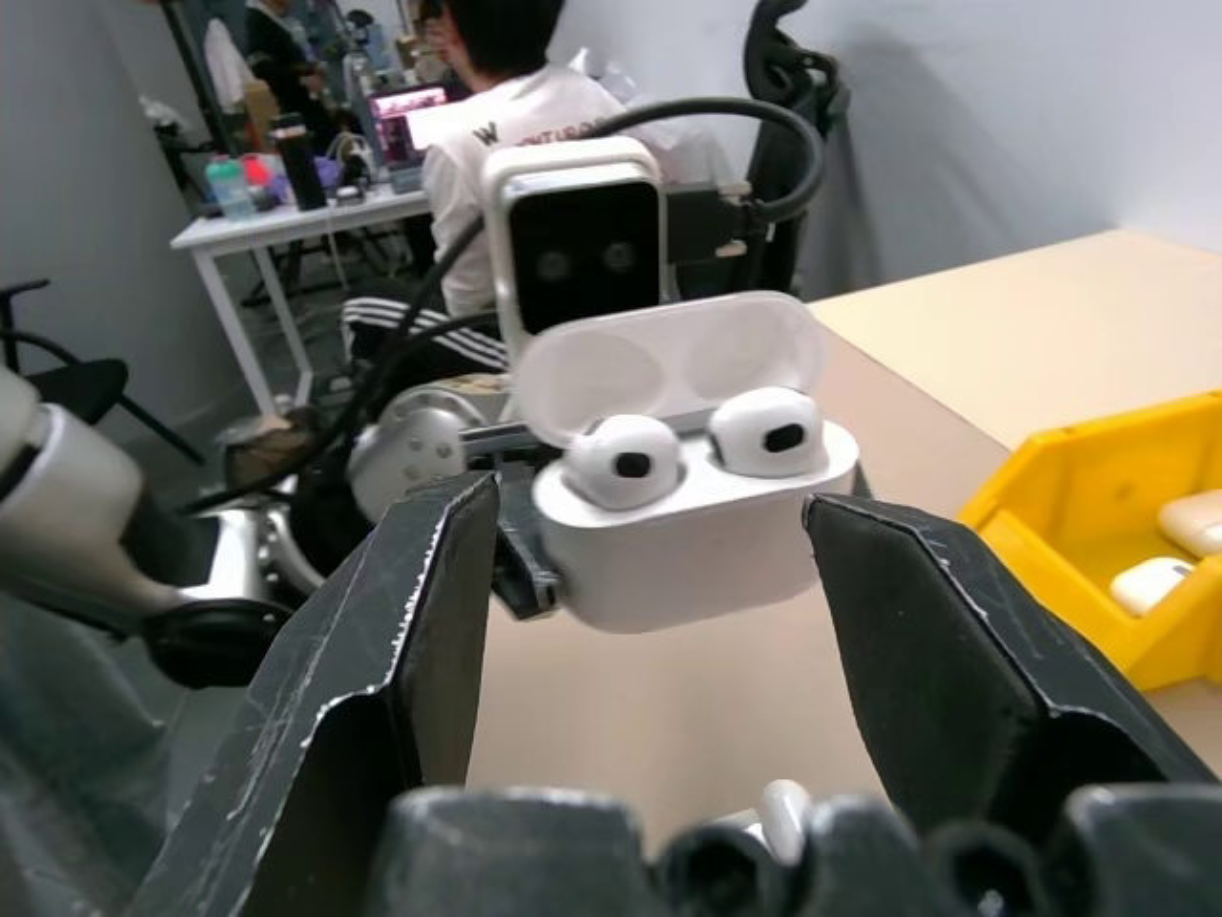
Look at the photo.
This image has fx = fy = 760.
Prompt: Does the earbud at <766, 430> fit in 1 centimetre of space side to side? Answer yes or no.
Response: no

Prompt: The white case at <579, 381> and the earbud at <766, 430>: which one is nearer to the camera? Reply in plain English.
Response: The nearer one is the earbud.

